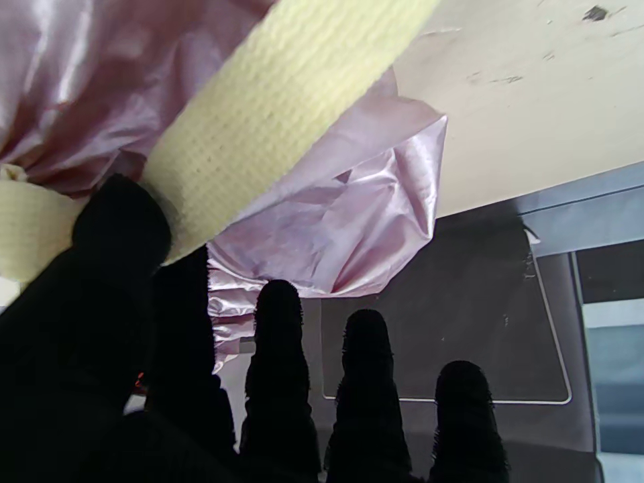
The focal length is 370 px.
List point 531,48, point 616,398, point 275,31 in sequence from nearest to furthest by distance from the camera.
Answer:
point 275,31
point 531,48
point 616,398

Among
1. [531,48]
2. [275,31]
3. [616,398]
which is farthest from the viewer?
[616,398]

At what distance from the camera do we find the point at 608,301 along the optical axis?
1.342 feet

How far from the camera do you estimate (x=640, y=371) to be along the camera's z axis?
0.383m

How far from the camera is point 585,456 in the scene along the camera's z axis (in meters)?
0.386

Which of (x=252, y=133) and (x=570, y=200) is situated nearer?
(x=252, y=133)

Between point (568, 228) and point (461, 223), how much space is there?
119 millimetres

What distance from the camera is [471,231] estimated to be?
0.498 m

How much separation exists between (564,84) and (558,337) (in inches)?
11.26

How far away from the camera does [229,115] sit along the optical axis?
86 mm

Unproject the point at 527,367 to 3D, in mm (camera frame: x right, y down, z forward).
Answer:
(234, 145, 429)

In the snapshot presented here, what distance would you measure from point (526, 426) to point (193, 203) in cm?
46.7

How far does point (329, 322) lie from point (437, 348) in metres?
0.179

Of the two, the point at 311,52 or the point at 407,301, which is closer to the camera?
the point at 311,52

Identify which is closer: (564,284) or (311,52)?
(311,52)

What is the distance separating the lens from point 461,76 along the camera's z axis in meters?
0.241

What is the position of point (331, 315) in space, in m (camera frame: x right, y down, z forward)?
(0.014, 0.121, 0.596)

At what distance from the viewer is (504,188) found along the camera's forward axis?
415 millimetres

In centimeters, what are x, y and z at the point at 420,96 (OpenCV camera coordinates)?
(6.6, -9.8, 25.4)

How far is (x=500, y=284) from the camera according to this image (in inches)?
18.34

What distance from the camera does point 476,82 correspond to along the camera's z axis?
248 millimetres

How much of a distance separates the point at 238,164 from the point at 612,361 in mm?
468

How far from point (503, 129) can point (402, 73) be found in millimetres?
122
